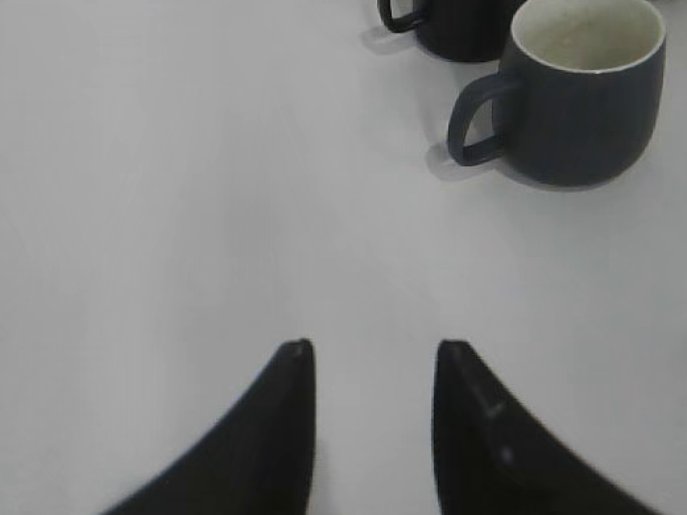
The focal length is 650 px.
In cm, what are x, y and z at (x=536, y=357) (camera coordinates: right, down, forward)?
(9.0, 4.7, 30.8)

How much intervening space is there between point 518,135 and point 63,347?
0.271 meters

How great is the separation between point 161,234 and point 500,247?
19.7cm

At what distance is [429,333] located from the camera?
1.061ft

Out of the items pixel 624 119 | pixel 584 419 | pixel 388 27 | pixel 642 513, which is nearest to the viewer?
pixel 642 513

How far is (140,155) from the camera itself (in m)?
0.435

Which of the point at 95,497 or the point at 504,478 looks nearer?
the point at 504,478

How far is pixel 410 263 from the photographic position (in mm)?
350

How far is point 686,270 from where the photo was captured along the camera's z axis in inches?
12.83

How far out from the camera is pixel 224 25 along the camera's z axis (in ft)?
1.711

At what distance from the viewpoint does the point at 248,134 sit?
0.434 meters

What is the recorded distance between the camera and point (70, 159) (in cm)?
44.2

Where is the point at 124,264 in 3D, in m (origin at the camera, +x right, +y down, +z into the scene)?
(-0.126, 0.004, 0.378)

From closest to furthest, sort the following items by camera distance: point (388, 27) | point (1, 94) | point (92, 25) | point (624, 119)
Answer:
point (624, 119), point (388, 27), point (1, 94), point (92, 25)

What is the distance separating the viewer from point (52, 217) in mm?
409

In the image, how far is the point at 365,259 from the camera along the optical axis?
0.356 m

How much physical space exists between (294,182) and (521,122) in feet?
0.458

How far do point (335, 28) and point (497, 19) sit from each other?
0.439 ft

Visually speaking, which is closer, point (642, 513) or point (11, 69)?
point (642, 513)

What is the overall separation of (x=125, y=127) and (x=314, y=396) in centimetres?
38.5

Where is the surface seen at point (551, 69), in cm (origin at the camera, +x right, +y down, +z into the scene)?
(10.5, -9.4, 32.0)

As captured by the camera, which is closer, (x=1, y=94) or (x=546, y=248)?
(x=546, y=248)

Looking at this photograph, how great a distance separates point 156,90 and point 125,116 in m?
0.033
